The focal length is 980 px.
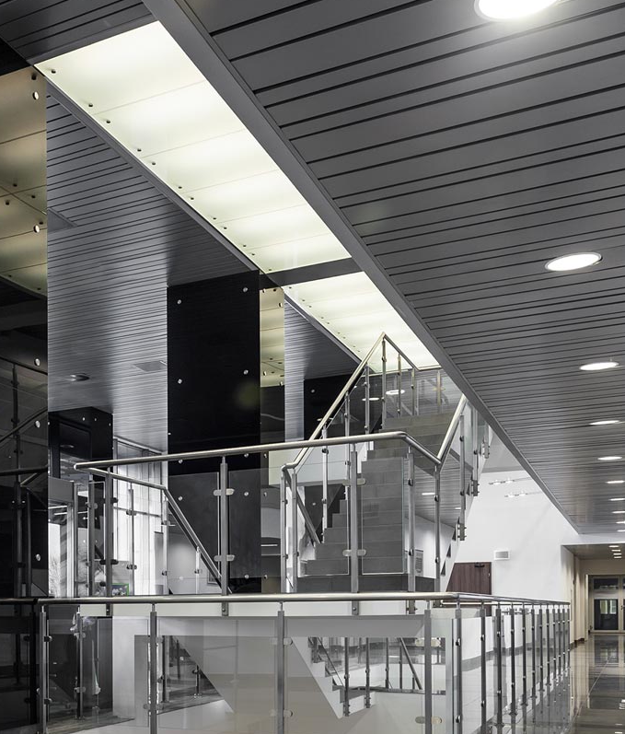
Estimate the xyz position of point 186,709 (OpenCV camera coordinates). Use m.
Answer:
(-0.85, 2.31, 6.63)

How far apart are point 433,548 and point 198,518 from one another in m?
1.91

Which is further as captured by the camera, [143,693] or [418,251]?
[143,693]

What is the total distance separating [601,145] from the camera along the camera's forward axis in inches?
144

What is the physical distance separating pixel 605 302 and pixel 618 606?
41.6 m

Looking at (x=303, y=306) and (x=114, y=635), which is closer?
(x=114, y=635)

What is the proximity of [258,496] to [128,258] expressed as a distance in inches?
128

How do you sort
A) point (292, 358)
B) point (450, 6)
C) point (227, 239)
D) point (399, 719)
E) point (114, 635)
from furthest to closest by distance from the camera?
point (292, 358), point (227, 239), point (114, 635), point (399, 719), point (450, 6)

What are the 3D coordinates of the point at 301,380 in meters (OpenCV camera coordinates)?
(-0.17, 0.21, 14.80)

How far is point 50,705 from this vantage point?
6.74 m

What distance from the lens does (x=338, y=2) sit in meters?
2.83

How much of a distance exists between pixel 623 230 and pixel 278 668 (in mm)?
3638

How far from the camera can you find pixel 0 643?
631 centimetres

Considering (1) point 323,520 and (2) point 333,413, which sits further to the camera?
(2) point 333,413

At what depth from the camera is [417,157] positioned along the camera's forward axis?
12.5ft

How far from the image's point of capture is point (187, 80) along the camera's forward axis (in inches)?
282

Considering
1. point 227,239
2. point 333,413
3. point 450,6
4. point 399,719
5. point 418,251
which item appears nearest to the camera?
point 450,6

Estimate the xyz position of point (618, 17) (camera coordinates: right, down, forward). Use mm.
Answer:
(908, -1036, 2884)

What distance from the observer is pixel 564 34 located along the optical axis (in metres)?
2.97

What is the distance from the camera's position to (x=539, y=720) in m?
8.23

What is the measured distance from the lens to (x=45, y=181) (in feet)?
22.3

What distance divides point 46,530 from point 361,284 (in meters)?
6.34

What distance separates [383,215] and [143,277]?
20.6ft
